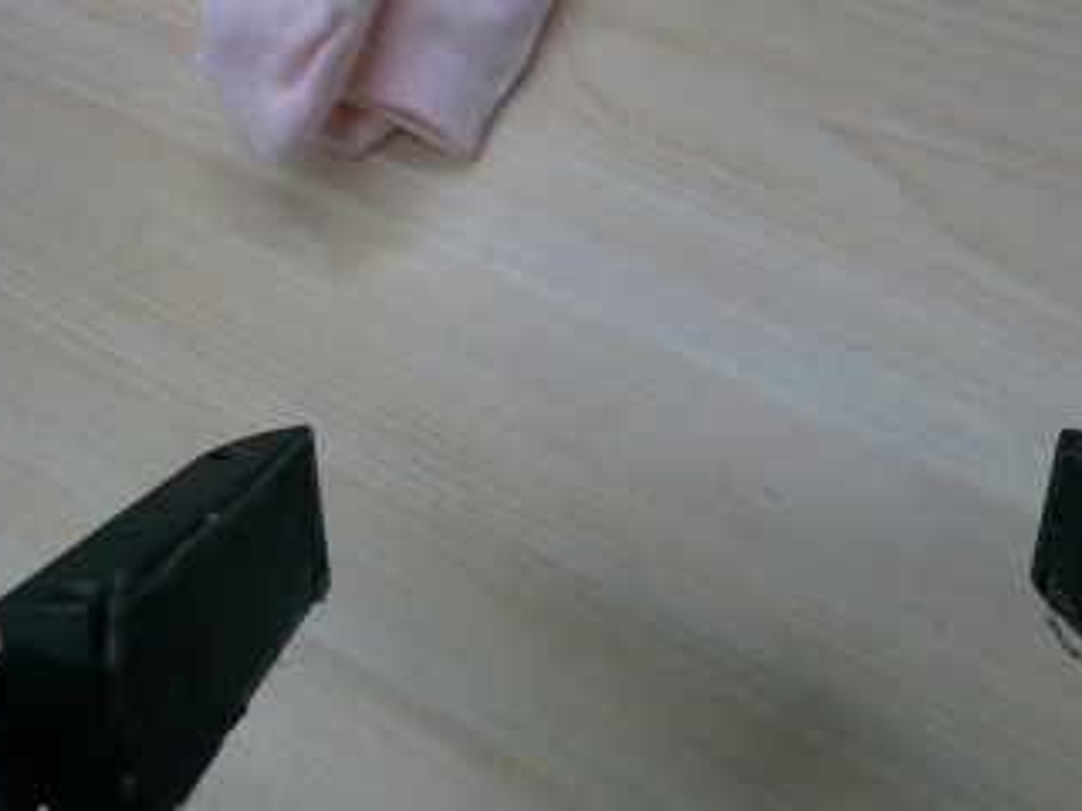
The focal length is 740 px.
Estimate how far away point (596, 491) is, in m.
0.14
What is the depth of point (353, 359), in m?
0.16
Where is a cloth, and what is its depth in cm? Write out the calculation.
Position in the image: (339, 72)
Edges: (214, 81), (512, 81)
Apparent size = 512 - 214 = 298 px
Physical size ≈ 6.5 cm
Depth = focal length × physical size / apparent size = 740 × 6.5 / 298 = 16.1 cm
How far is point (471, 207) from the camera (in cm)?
16.9
